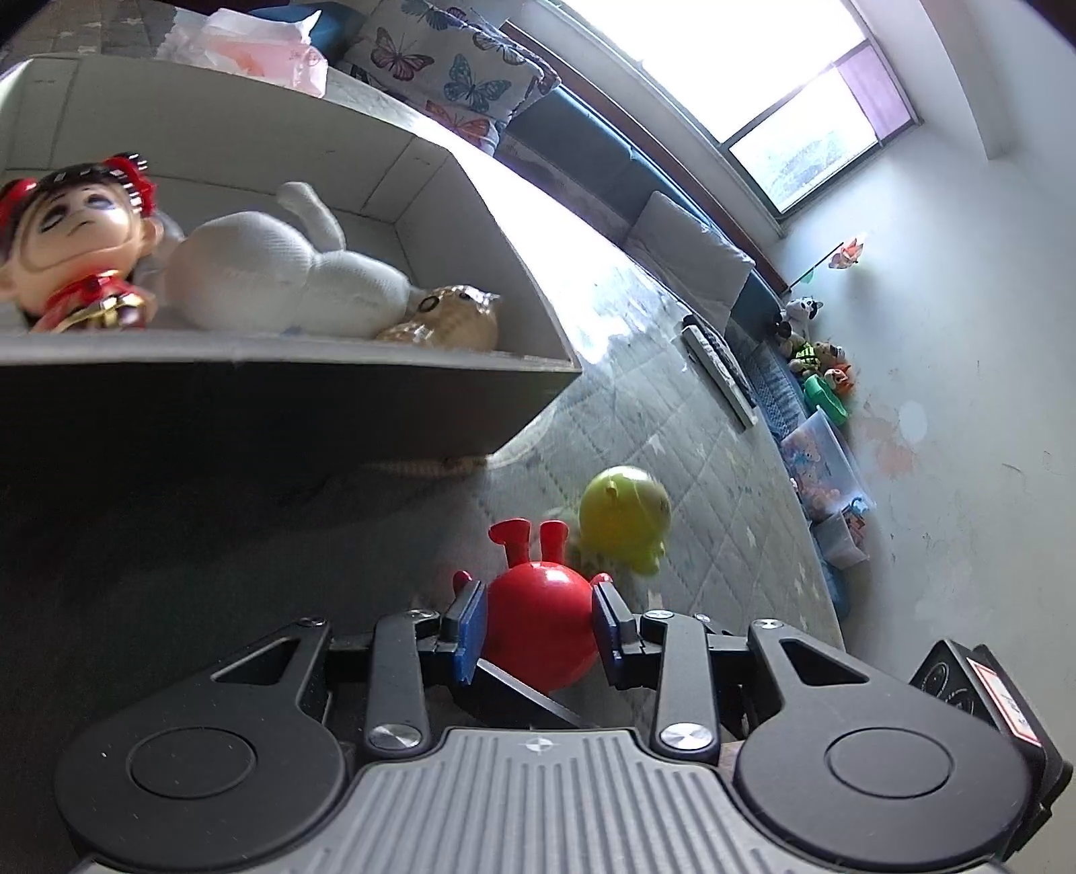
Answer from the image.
A string stretched from the yellow-green round-headed toy at pixel (625, 511) to the red round-headed toy at pixel (539, 635) would measure 10 cm.
The camera is separated from the yellow-green round-headed toy at pixel (625, 511) by 24 cm.
To fit around the yellow-green round-headed toy at pixel (625, 511), the fingers should spread 5 cm.
Out of the red round-headed toy at pixel (539, 635) and the box at pixel (203, 399), closest to the camera is the box.
